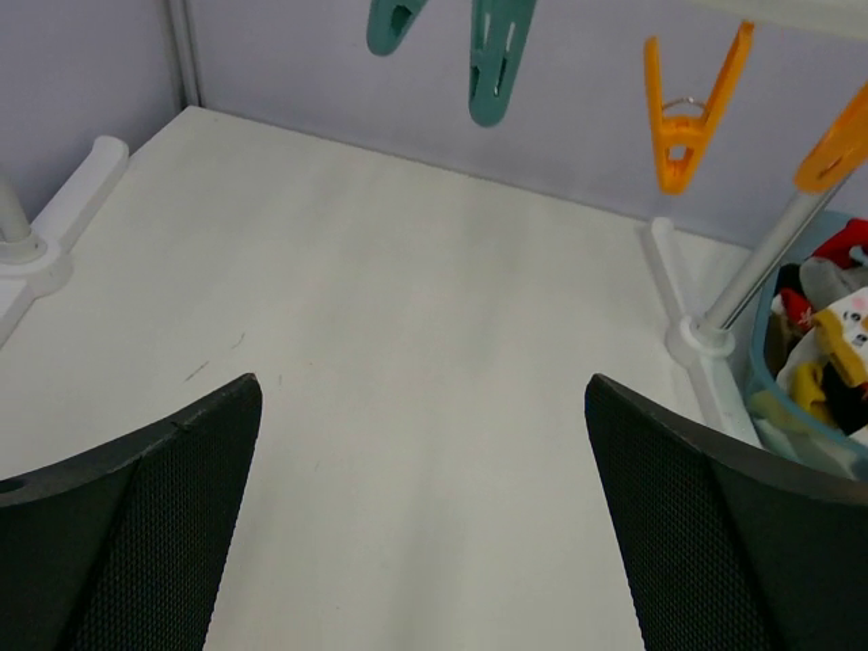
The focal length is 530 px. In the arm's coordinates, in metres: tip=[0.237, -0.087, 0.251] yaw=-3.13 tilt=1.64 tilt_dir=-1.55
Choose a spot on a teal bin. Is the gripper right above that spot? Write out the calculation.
Teal bin: pixel (811, 444)
Spot straight below the gripper: (358, 625)
Offset right in the picture ≈ 0.329 m
Offset up in the picture ≈ 0.121 m
Picture right, in the arm's axes = (cos(yaw), sin(yaw)) = (cos(-3.13), sin(-3.13)) = (-1.000, -0.012)
Picture up, in the arm's axes = (-sin(yaw), cos(yaw)) = (0.012, -1.000)
Move = offset right · picture right + offset up · picture up = 0.329 · (-1.000, -0.012) + 0.121 · (0.012, -1.000) = (-0.328, -0.125) m
New position = tip + move = (0.237, -0.087) + (-0.328, -0.125) = (-0.091, -0.212) m
Length of the move = √((-0.328)² + (-0.125)²) = 0.351 m
Lined up (within 0.02 m)? 0.351 ≥ 0.02, so no
